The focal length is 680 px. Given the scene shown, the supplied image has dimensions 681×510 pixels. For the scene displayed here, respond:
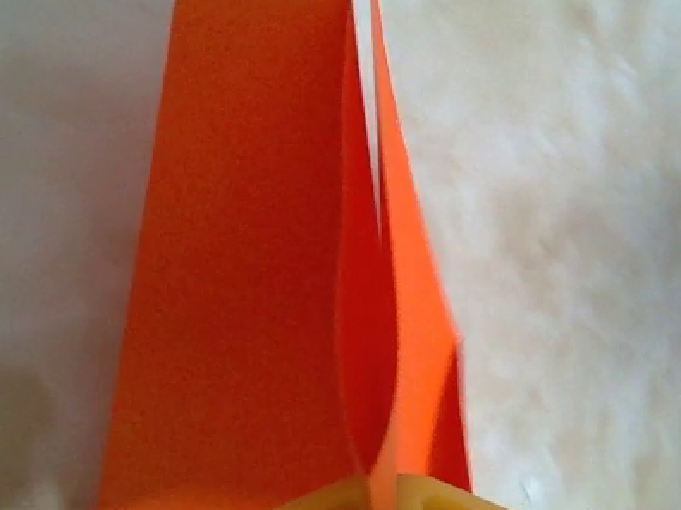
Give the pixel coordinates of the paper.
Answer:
(245, 277)

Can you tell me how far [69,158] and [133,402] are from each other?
0.039 metres

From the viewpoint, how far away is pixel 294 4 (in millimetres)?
122

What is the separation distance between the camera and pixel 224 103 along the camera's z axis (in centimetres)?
11.8

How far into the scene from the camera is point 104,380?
0.108 m

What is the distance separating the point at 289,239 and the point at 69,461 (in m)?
0.050

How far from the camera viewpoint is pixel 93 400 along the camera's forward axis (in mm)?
107

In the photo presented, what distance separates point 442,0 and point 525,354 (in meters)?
0.100

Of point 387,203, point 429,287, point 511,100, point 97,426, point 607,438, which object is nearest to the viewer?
point 97,426

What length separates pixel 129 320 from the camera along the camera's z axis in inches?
4.34

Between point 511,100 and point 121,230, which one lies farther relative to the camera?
point 511,100

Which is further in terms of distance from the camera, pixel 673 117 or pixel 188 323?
pixel 673 117

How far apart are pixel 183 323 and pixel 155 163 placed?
0.087 ft

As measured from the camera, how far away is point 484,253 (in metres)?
0.180

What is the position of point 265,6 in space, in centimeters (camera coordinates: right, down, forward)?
(-1.3, -4.4, 12.0)

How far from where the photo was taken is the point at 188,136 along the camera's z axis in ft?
0.378

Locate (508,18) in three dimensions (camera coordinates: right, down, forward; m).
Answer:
(0.047, -0.067, 0.188)

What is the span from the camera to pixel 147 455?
0.110m
